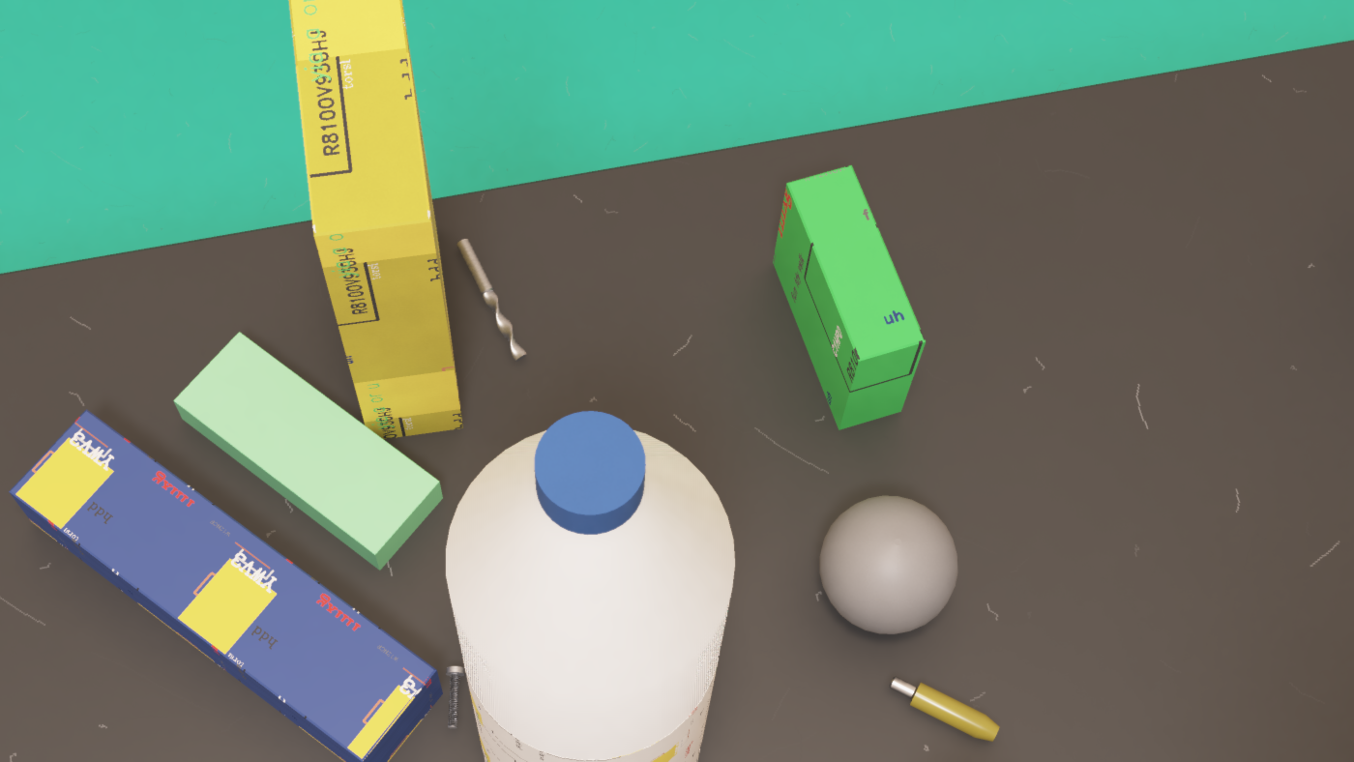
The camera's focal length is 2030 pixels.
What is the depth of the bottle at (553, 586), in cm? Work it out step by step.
True span ≈ 8.5 cm
Opposite edges: (448, 586), (731, 586)
Span in pixels = 731 - 448 = 283 px
Depth = focal length · true span / span in pixels = 2030 · 8.5 / 283 = 61.0 cm
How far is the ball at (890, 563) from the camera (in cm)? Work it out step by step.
True span ≈ 5.5 cm
Opposite edges: (827, 595), (950, 534)
Span in pixels = √((950 - 827)² + (595 - 534)²) = 137 px
Depth = focal length · true span / span in pixels = 2030 · 5.5 / 137 = 81.5 cm
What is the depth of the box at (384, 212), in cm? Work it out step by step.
True span ≈ 4.2 cm
Opposite edges: (313, 223), (433, 206)
Span in pixels = √((433 - 313)² + (223 - 206)²) = 121 px
Depth = focal length · true span / span in pixels = 2030 · 4.2 / 121 = 70.5 cm
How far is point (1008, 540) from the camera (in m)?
0.871
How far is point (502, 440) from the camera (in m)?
0.881
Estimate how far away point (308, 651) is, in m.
0.801
